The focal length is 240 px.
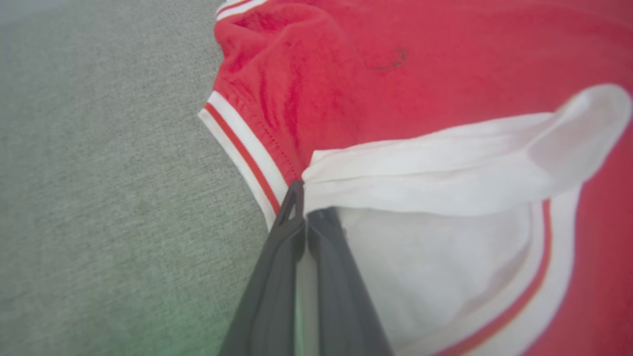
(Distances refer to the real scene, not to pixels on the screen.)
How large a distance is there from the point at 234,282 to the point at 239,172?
0.04 meters

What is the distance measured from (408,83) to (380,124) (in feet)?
0.10

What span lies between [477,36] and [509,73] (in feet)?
0.09

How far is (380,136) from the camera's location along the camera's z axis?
110mm

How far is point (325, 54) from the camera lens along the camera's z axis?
0.12m

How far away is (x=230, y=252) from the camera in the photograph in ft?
0.30

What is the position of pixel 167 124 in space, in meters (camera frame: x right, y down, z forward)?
(-0.070, -0.021, 0.111)

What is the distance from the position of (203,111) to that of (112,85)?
5.8 centimetres

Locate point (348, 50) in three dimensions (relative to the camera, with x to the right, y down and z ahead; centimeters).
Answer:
(1.6, -6.0, 12.0)

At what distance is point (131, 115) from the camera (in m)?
0.11

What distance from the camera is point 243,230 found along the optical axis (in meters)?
0.10

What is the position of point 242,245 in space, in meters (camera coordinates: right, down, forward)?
(-0.029, 0.029, 0.093)

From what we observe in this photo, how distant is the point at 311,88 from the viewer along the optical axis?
0.11 metres

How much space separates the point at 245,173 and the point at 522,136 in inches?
4.98

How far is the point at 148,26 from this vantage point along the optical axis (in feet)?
0.45

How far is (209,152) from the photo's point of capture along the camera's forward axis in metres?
0.11

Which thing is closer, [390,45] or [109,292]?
[109,292]

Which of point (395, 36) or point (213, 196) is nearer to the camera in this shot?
point (213, 196)

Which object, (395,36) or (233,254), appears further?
(395,36)

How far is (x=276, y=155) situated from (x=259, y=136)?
0.01 metres

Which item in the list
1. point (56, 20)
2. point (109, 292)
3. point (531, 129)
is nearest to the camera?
point (109, 292)

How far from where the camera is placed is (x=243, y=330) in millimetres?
52

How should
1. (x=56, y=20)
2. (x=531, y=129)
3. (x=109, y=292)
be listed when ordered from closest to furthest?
(x=109, y=292)
(x=531, y=129)
(x=56, y=20)
